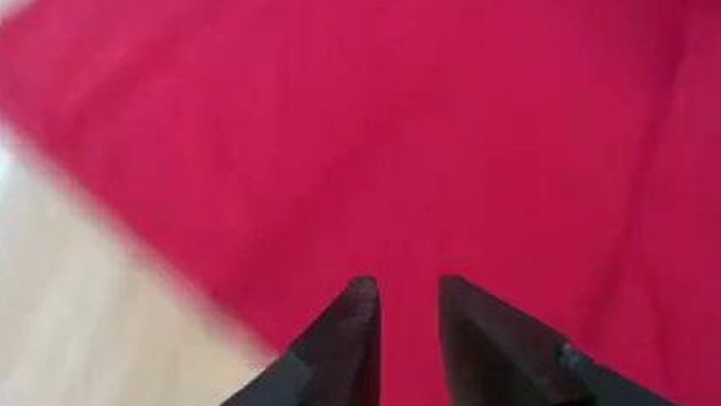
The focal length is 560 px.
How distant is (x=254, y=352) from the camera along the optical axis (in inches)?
7.58

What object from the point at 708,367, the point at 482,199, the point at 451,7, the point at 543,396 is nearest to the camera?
the point at 543,396

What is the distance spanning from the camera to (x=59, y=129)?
0.26 metres

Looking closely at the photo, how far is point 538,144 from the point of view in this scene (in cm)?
21.1

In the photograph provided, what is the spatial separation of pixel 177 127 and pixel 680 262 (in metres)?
0.21

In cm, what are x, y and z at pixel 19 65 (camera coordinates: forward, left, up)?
(28.6, 17.8, 7.2)

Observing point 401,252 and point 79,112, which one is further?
point 79,112

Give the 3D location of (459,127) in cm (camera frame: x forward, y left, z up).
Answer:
(22.3, -4.0, 3.0)

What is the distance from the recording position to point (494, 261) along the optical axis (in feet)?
0.65

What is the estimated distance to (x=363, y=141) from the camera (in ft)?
0.76

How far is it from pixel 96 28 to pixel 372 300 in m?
0.27

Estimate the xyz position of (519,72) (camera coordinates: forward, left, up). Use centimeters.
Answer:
(23.0, -6.6, 5.4)

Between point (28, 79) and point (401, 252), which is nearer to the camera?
point (401, 252)

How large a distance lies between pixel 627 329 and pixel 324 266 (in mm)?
105

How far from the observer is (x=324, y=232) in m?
0.21

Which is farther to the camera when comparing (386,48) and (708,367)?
(386,48)

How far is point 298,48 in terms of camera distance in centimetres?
26.0

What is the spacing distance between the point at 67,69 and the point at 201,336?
16.8 cm

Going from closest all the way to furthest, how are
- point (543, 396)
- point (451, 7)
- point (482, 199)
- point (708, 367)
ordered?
point (543, 396) → point (708, 367) → point (482, 199) → point (451, 7)

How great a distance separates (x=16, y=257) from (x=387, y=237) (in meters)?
0.16

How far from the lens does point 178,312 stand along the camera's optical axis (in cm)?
20.5

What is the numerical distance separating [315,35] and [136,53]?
0.09 meters

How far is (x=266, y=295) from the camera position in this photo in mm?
203
